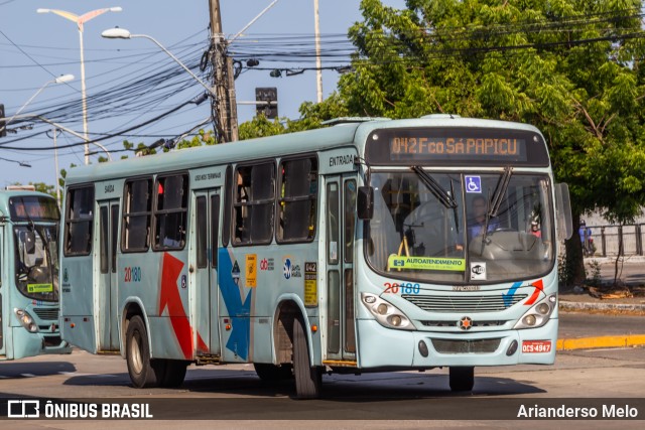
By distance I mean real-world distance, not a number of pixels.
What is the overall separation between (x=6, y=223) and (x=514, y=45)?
15498 mm

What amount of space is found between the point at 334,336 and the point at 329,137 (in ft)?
7.20

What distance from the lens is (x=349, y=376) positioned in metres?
19.5

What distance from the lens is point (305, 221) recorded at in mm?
15281

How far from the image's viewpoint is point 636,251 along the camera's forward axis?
56.1m

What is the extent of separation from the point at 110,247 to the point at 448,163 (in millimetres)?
6549

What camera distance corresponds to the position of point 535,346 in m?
14.5

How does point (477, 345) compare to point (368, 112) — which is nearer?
point (477, 345)

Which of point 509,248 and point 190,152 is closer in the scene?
point 509,248

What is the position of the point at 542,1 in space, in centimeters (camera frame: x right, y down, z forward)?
(568, -551, 3534)

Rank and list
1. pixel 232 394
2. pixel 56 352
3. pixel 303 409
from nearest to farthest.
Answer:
1. pixel 303 409
2. pixel 232 394
3. pixel 56 352

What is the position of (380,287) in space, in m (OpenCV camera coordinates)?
(0.60, 0.75, 14.12)

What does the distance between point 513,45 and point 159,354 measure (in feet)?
58.6

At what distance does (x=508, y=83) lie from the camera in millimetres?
33281

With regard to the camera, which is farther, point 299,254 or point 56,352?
point 56,352

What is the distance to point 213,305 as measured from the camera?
17.0 m

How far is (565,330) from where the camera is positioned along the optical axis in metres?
27.0

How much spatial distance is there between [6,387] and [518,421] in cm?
990

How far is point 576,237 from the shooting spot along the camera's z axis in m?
36.2

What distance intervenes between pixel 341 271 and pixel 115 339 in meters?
5.64

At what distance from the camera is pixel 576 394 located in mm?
14977

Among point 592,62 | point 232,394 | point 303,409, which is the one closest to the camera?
point 303,409

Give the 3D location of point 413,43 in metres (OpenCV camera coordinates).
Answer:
(2.49, -4.67, 37.38)
